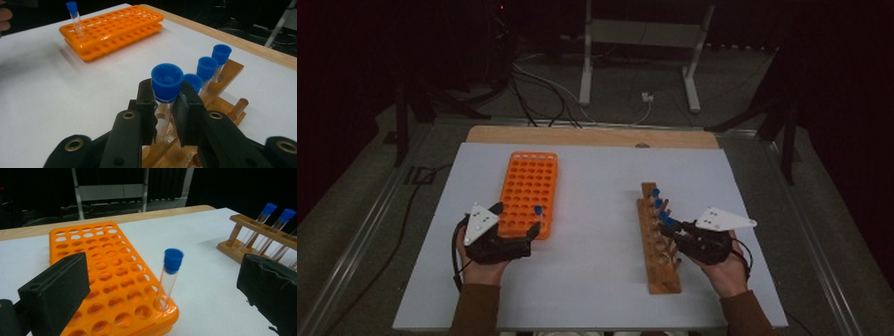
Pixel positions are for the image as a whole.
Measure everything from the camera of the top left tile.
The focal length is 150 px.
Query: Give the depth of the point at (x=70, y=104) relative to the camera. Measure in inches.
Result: Around 10.1 inches
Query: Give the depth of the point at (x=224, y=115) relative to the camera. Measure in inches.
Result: Around 2.7 inches
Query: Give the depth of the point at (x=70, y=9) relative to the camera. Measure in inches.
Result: Around 10.3 inches
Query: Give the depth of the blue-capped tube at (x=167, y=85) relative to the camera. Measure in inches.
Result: Around 2.8 inches
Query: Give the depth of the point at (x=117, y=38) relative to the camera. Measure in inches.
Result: Around 14.5 inches
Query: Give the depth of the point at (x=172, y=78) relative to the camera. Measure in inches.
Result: Around 3.0 inches
